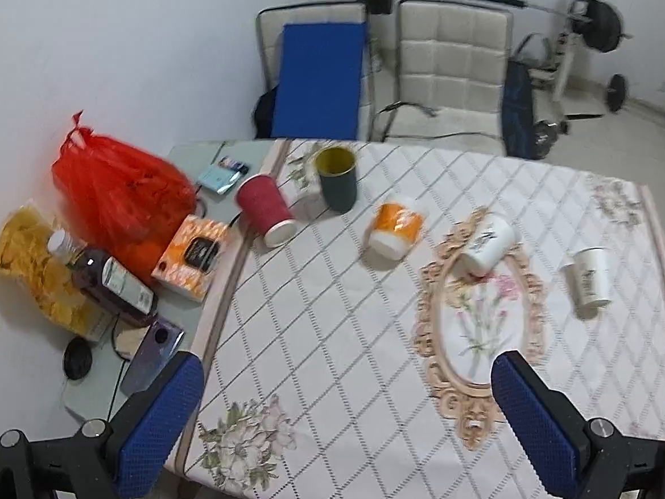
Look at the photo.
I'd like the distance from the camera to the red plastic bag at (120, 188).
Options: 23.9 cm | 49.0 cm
49.0 cm
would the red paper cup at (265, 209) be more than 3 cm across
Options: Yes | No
Yes
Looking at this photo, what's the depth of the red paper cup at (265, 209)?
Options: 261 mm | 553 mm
553 mm
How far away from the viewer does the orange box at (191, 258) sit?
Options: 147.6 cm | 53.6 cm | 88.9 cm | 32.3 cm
53.6 cm
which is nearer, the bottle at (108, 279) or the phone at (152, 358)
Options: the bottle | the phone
the bottle
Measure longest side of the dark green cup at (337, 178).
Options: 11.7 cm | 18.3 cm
11.7 cm
